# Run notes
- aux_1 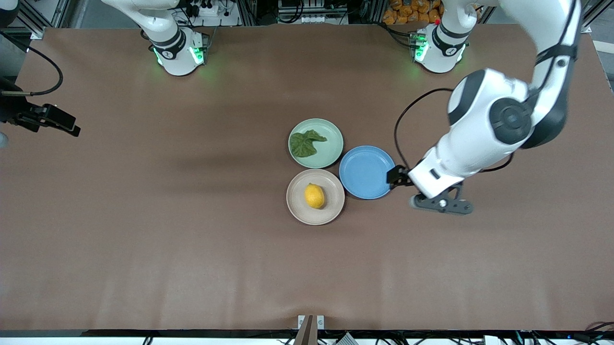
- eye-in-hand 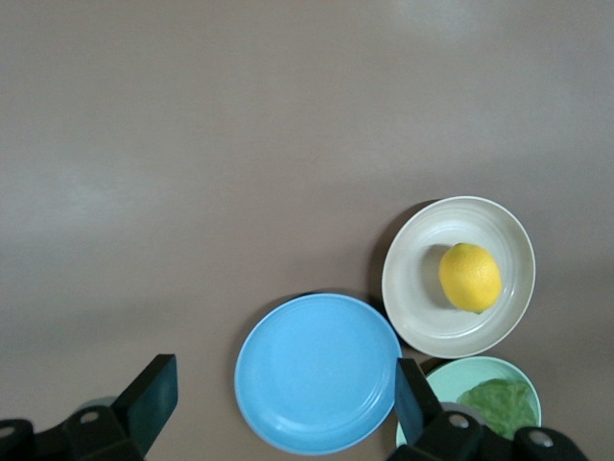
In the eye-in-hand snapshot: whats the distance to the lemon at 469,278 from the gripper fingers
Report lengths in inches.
Roughly 12 inches
